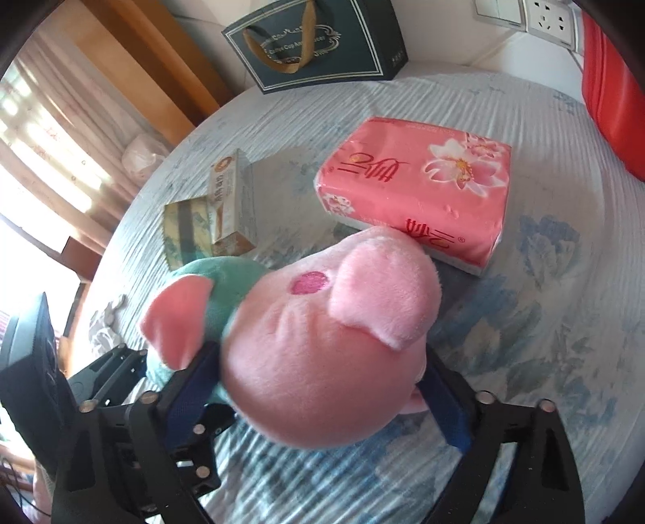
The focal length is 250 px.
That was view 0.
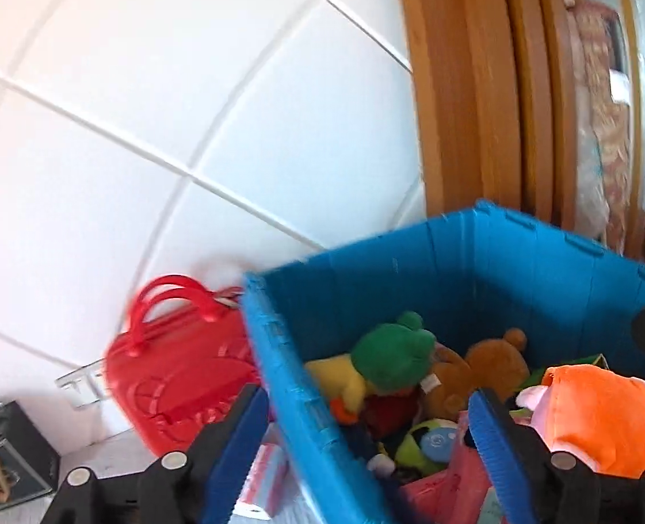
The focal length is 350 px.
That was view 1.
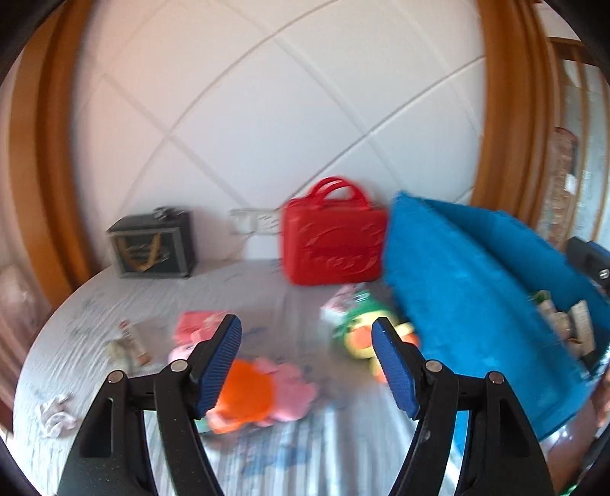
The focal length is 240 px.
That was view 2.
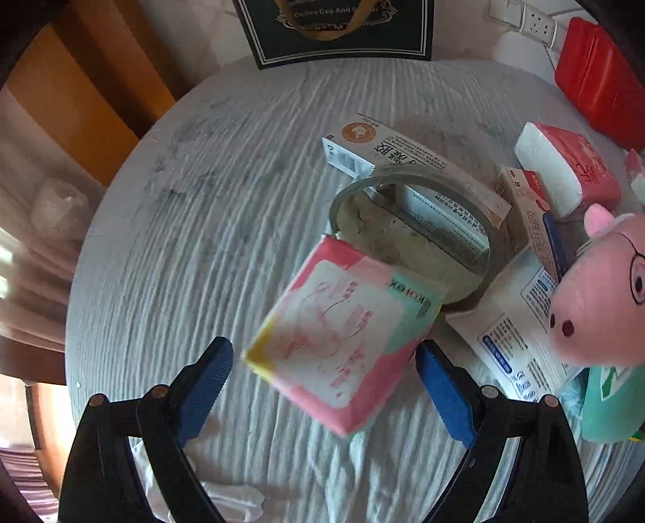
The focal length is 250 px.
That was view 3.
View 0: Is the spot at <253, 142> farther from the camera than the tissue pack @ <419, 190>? yes
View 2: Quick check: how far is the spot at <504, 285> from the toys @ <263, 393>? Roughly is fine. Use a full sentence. Measured point to point, the spot at <504, 285> and the toys @ <263, 393> are 352 millimetres apart.
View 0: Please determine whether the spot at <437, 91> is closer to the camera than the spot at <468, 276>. no
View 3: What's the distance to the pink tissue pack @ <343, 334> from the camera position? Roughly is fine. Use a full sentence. The pink tissue pack @ <343, 334> lies at roughly 106 millimetres from the camera.
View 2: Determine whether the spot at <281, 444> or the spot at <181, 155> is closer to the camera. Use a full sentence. The spot at <281, 444> and the spot at <181, 155> differ in depth, and the closer of them is the spot at <281, 444>.
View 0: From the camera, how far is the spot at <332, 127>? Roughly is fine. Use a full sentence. Seen from the camera, the spot at <332, 127> lies at a depth of 264 millimetres.
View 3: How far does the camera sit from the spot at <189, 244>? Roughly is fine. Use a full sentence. The camera is separated from the spot at <189, 244> by 187 millimetres.
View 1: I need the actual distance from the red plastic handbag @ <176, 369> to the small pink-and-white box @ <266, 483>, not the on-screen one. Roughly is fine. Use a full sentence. Taking depth into account, the red plastic handbag @ <176, 369> and the small pink-and-white box @ <266, 483> are 205 millimetres apart.
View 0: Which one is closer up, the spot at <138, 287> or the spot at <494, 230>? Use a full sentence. Between the spot at <138, 287> and the spot at <494, 230>, the one closer to the camera is the spot at <494, 230>.
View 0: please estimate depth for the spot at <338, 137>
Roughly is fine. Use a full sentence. The range from the camera to the spot at <338, 137> is 250 millimetres.
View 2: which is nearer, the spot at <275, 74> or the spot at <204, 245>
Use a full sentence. Of the spot at <275, 74> and the spot at <204, 245>, the one in front from the camera's view is the spot at <275, 74>.
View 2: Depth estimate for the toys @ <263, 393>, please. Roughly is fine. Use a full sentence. From where the picture was taken, the toys @ <263, 393> is about 296 millimetres away.
